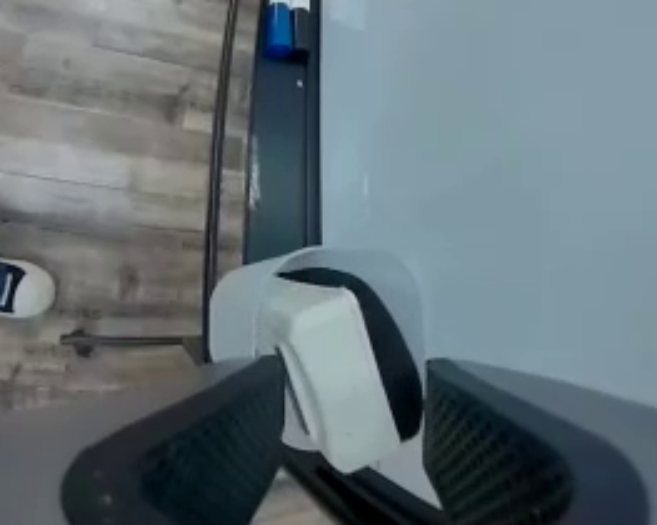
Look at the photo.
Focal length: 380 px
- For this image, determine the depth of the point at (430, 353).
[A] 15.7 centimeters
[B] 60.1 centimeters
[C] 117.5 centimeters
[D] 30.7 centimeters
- [A]
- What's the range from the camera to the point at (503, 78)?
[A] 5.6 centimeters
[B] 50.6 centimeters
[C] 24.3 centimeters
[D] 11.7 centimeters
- [D]
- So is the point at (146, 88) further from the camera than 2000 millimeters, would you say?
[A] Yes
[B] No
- [B]
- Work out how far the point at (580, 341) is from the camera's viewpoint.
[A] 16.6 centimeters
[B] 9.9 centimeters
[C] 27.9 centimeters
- [B]
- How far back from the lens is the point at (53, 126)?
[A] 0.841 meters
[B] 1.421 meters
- [A]
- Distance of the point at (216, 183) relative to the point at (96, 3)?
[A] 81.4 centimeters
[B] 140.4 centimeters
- [A]
